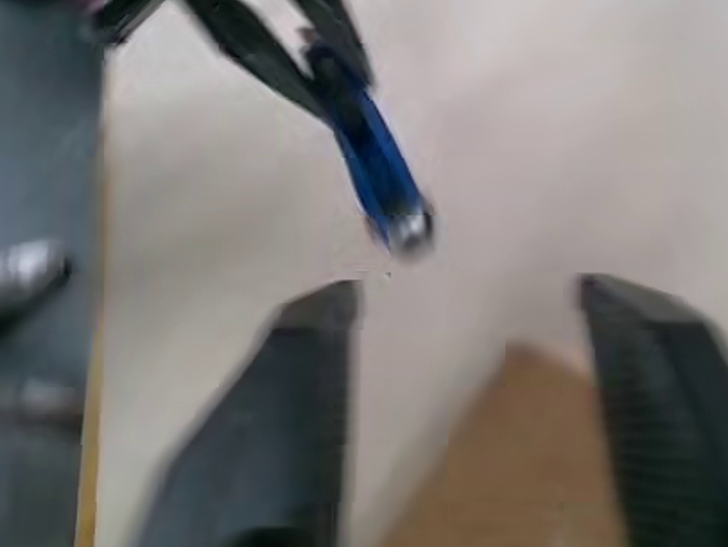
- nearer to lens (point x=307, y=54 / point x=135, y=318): point x=307, y=54
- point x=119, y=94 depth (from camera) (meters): 0.34
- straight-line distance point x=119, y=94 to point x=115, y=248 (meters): 0.09
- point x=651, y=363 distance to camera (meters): 0.07
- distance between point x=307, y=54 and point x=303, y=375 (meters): 0.15
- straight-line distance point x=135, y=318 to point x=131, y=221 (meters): 0.05
